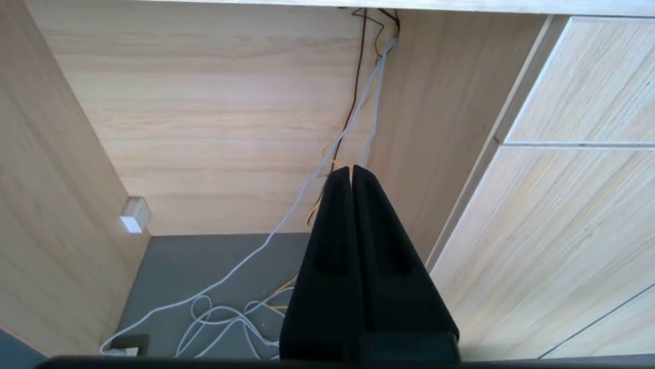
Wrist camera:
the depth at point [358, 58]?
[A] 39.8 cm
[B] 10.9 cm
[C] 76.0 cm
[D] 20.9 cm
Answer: [C]
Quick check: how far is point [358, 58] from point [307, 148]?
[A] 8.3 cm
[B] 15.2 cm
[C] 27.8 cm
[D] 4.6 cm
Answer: [C]
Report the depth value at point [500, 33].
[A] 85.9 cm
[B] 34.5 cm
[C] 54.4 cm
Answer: [B]
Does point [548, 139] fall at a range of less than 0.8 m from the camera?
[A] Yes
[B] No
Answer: [A]
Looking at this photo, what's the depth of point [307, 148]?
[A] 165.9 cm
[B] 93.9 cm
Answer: [B]
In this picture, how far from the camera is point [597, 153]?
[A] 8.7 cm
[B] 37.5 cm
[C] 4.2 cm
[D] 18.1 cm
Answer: [B]
